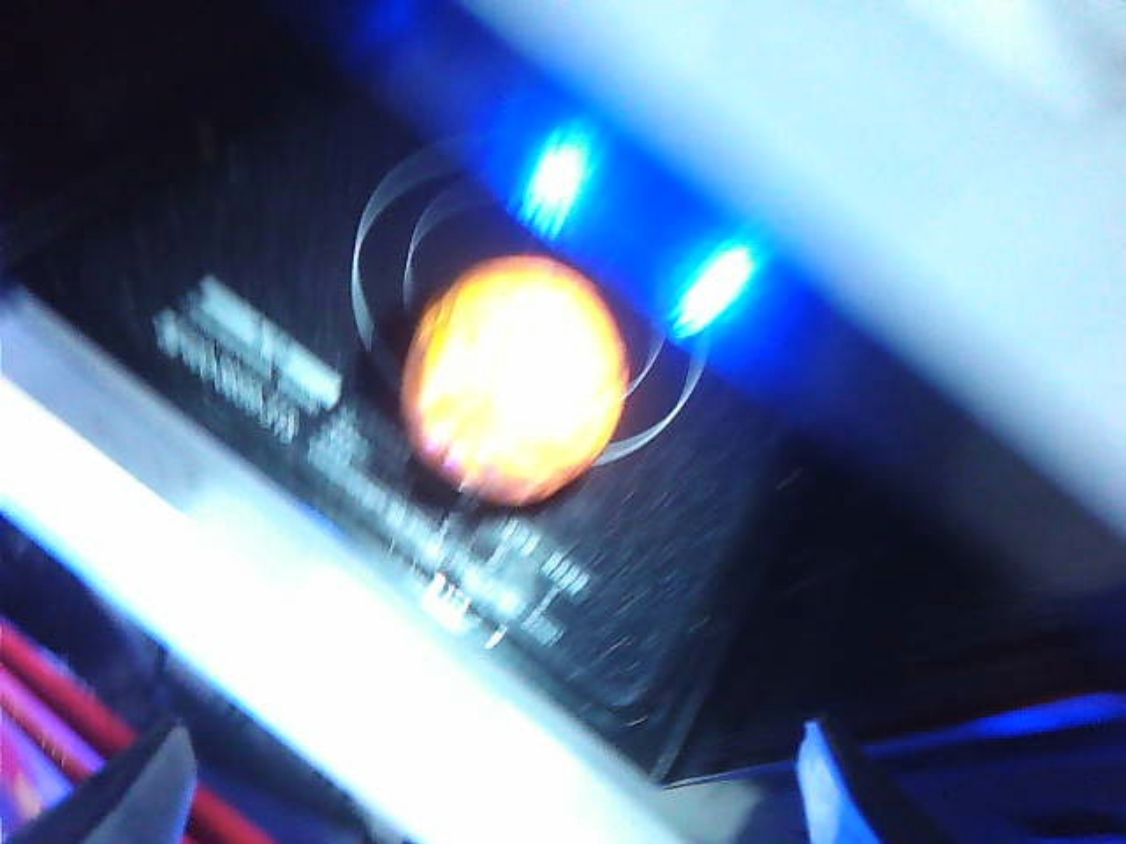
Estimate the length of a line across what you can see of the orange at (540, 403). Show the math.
True size ≈ 7.3 cm
Edges: (438, 301), (596, 459)
Apparent size = √((596 - 438)² + (459 - 301)²) = 223 px
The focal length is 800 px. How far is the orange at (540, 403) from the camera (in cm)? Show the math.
Depth = focal length · true size / apparent size = 800 · 7.3 / 223 = 26.2 cm
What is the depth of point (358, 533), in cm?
28.1
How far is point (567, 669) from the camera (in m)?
0.284
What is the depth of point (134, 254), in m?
0.293
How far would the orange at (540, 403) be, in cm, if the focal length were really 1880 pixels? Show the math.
Depth = focal length · true size / apparent size = 1880 · 7.3 / 223 = 61.5 cm
